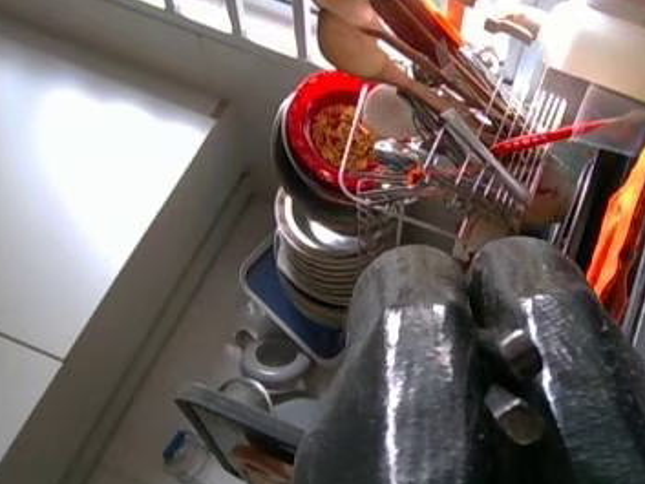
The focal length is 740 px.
[request] Between the surface at (304, 294) and the surface at (296, 165), which is further from where the shot was taken? Answer in a sentence.
[reply] Ranking the surface at (296, 165) and the surface at (304, 294) by depth, the farther comes out as the surface at (304, 294).
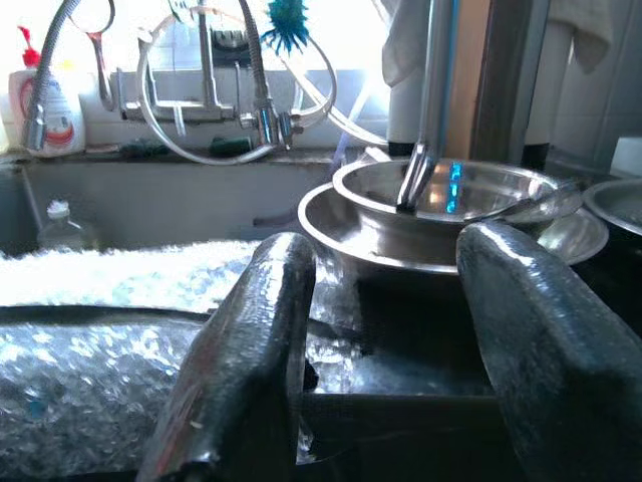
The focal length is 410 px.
[request] Between the surface at (458, 122) and the surface at (270, 299), which is further from where the shot was taken? Answer in a sentence.
[reply] Ranking the surface at (270, 299) and the surface at (458, 122) by depth, the farther comes out as the surface at (458, 122).
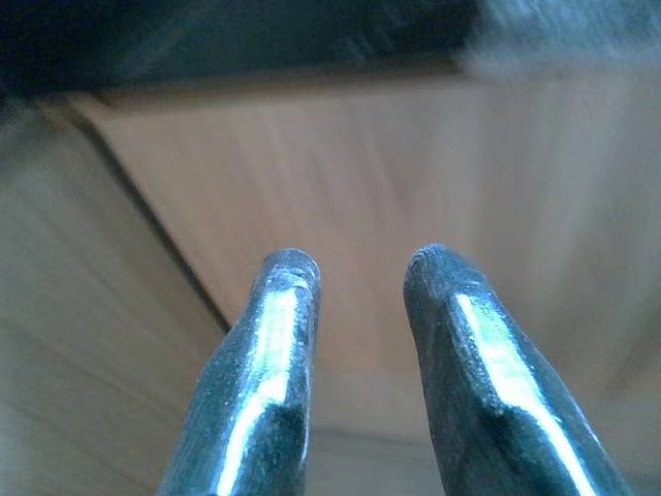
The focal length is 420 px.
[request] Between the surface at (535, 199) and the surface at (412, 92), which is further from where the shot was taken? Answer in a sentence.
[reply] Ranking the surface at (412, 92) and the surface at (535, 199) by depth, the farther comes out as the surface at (535, 199).
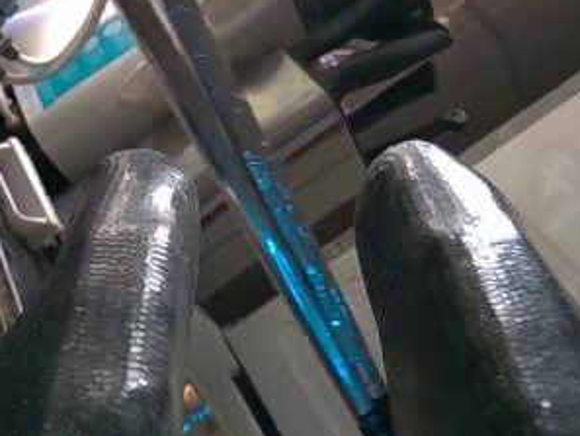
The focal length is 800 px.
[request] Between the surface at (106, 399) and the surface at (514, 178), which is further from where the shot was taken? Answer in a sentence.
[reply] Ranking the surface at (514, 178) and the surface at (106, 399) by depth, the farther comes out as the surface at (514, 178).
